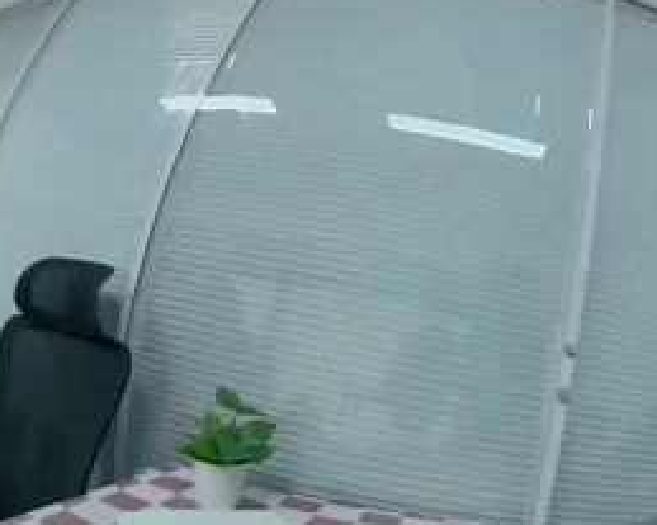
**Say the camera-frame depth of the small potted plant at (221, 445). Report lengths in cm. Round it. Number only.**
69

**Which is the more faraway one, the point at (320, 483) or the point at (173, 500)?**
point at (320, 483)

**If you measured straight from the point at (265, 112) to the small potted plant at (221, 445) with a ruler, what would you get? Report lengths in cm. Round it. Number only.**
85

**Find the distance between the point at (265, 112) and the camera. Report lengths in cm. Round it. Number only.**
113

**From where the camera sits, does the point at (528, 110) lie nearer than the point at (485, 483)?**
No.

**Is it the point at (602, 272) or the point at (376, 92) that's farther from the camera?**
point at (376, 92)

